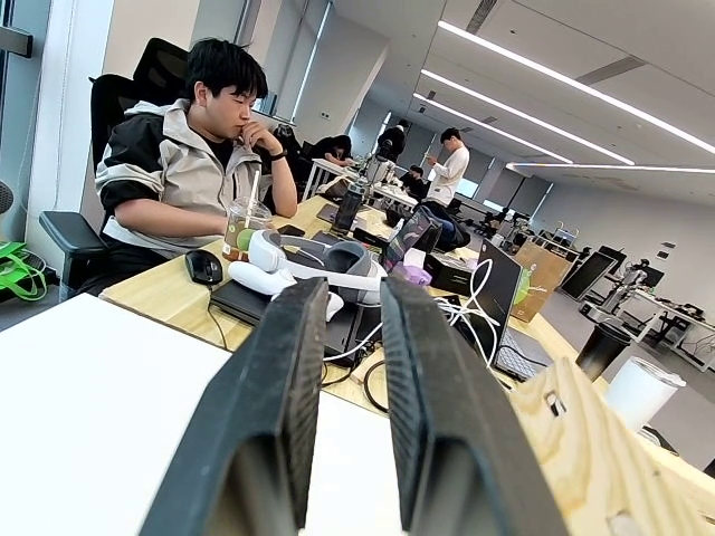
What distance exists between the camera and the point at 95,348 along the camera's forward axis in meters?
0.387

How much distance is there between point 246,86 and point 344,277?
2.246 ft

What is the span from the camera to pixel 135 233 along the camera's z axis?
34.73 inches

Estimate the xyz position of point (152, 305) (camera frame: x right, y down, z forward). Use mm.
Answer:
(-302, 43, 506)

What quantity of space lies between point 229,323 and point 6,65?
1.339 meters

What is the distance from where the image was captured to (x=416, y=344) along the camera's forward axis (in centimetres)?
6.4

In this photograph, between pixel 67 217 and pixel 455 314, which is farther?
pixel 67 217

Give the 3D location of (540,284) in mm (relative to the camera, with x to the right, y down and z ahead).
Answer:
(687, 27, 1260)

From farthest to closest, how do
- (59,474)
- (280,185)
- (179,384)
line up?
(280,185), (179,384), (59,474)

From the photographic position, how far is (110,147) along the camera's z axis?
858 millimetres

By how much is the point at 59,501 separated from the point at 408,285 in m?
0.330

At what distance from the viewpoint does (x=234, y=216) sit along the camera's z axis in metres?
0.700

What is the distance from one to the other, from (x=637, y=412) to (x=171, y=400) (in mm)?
791

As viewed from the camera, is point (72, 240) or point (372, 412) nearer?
point (372, 412)

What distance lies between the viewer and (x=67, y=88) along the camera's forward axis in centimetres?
109.6

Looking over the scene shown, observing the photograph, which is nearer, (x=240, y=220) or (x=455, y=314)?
(x=455, y=314)

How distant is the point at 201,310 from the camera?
1.776 ft

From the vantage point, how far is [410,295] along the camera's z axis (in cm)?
7.9

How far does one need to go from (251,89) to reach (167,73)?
0.237m

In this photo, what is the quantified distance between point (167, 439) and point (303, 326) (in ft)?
1.118

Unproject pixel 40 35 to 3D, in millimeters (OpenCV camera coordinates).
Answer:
(-1006, -773, 1042)

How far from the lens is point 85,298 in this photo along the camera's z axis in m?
0.450

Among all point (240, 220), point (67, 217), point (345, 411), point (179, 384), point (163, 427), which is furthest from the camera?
point (67, 217)
